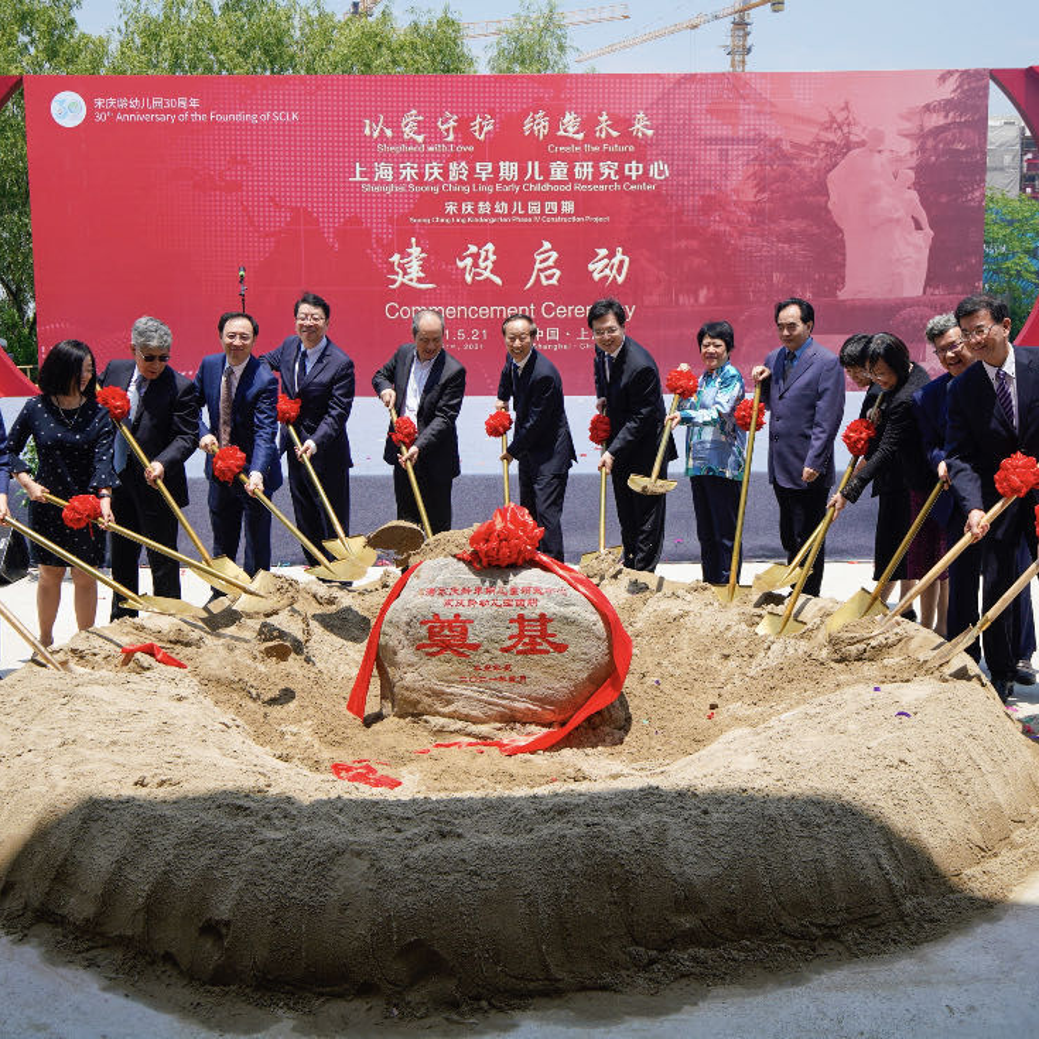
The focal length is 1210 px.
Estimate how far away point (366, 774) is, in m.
3.443
